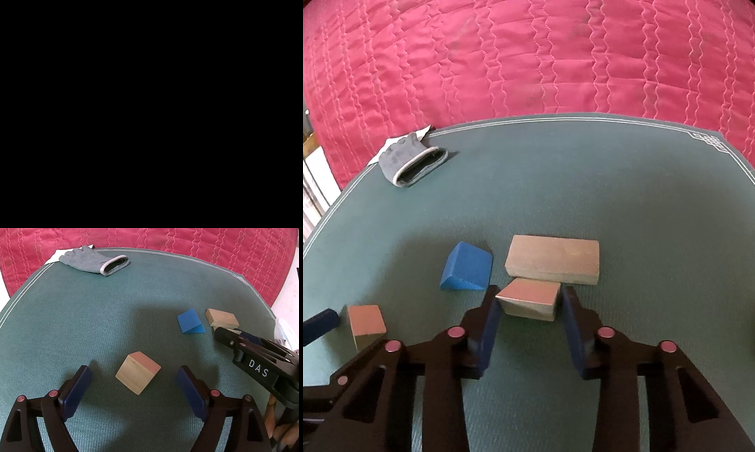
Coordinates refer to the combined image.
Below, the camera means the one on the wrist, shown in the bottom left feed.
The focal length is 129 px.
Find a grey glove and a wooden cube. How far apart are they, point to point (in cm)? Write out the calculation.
Grey glove: pixel (95, 260), depth ≈ 25.1 cm
Wooden cube: pixel (138, 372), depth ≈ 10.6 cm
Difference across the image ≈ 21.8 cm
Depth difference = 25.1 - 10.6 = 14.5 cm
Straight-line distance = sqrt(difference across the image^2 + depth difference^2) = sqrt(21.8^2 + 14.5^2) = 26.2 cm
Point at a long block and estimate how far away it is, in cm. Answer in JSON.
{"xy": [221, 317], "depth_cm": 16.8}
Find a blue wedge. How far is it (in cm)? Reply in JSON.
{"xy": [190, 321], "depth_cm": 15.8}
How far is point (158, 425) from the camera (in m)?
0.092
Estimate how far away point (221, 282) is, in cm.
28.5
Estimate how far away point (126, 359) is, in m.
0.111
